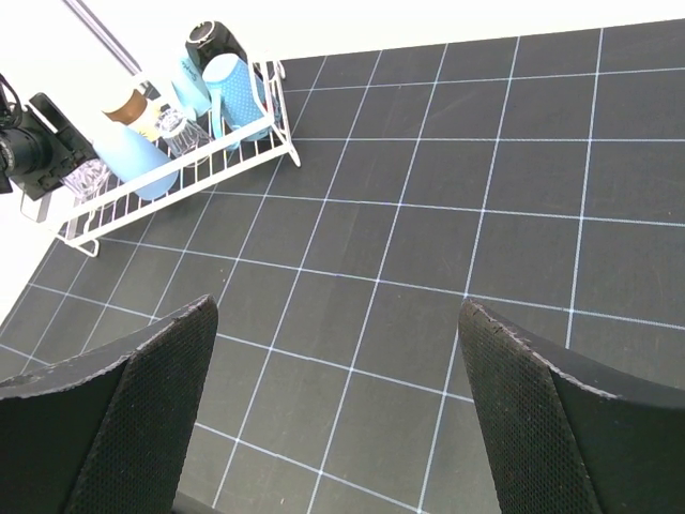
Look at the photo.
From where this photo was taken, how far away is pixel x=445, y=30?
Estimated at 25.4 in.
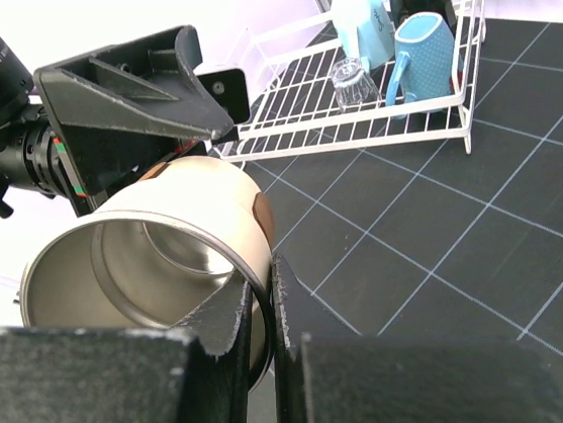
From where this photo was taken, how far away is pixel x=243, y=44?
Estimated at 32.8 in.
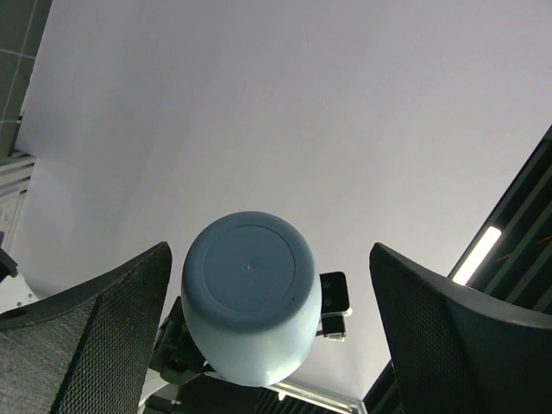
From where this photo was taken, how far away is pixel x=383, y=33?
Estimated at 24.3 in.
